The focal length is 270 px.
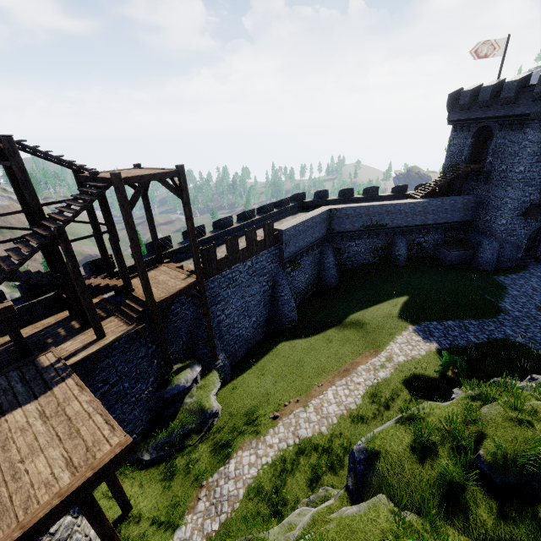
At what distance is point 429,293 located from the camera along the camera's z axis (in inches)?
959

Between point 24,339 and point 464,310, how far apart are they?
2775cm

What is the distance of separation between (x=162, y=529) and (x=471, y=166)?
36870 millimetres

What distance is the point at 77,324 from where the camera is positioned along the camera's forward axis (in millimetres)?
13055

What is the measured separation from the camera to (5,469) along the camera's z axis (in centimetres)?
716

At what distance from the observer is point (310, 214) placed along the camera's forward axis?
25406 mm

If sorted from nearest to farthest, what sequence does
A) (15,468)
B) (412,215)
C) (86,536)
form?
(15,468) → (86,536) → (412,215)

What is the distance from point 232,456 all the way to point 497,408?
10902mm

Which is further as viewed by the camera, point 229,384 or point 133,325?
point 229,384

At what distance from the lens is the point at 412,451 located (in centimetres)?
812

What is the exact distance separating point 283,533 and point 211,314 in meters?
12.2

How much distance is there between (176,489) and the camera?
39.9ft

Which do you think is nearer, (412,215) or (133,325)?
(133,325)

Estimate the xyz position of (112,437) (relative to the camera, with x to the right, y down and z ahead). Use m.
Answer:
(-4.57, 4.82, 7.80)

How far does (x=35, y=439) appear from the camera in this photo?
7.88 meters

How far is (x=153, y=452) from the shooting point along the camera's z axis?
13164mm

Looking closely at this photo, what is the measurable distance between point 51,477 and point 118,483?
14.2 feet

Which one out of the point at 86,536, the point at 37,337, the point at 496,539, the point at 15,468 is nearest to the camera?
the point at 496,539

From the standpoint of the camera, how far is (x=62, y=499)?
6.46 meters

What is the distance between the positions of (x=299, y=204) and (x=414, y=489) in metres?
26.7

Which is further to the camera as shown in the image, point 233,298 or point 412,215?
point 412,215

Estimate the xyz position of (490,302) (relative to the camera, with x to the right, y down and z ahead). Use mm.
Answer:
(18342, 2640, 22531)

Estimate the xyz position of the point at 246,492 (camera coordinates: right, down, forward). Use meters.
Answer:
(-1.00, 9.22, 11.23)
